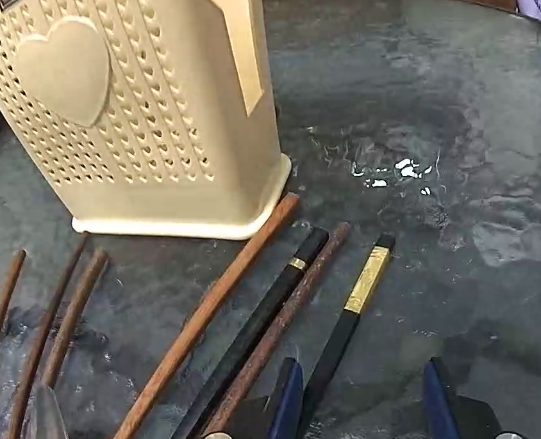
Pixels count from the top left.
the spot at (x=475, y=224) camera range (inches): 6.5
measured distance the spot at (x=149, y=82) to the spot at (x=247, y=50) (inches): 1.7
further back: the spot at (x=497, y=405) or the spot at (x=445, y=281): spot at (x=445, y=281)
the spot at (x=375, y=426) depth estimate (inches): 4.5
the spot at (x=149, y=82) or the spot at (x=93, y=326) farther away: spot at (x=93, y=326)
